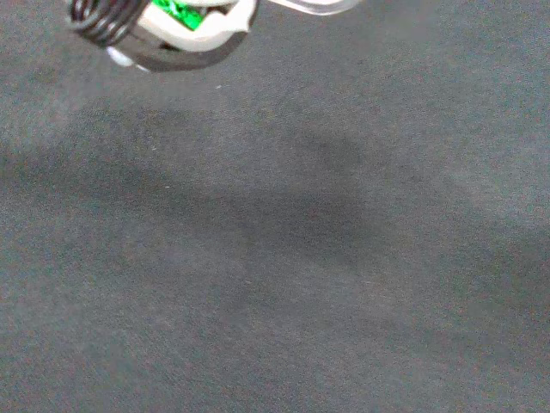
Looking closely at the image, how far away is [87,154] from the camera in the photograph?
16.3 cm

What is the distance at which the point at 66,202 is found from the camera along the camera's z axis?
0.154m

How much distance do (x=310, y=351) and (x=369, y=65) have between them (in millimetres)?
107

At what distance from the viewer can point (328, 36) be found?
0.648ft

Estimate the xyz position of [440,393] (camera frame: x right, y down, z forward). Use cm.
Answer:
(4.2, 4.8, 13.7)

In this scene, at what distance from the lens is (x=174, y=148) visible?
0.548 feet

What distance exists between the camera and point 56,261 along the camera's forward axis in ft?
0.477

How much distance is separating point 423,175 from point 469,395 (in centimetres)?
6.8

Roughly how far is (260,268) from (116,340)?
0.043 meters

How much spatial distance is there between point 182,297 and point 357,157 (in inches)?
2.82

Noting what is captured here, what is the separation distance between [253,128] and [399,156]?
0.161ft

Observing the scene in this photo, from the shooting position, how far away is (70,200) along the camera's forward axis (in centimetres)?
15.5

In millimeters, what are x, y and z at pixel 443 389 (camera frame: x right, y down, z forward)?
(43, 47, 138)

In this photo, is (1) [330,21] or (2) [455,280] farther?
(1) [330,21]

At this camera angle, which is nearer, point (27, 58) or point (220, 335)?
point (220, 335)

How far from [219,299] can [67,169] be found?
0.203 ft

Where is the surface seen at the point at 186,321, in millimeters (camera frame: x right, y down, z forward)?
(-24, 30, 141)

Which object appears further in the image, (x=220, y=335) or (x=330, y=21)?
(x=330, y=21)

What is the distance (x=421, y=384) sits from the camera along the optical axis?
0.138 metres

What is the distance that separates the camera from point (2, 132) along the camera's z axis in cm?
16.4

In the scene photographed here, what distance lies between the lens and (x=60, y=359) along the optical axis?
0.437 ft
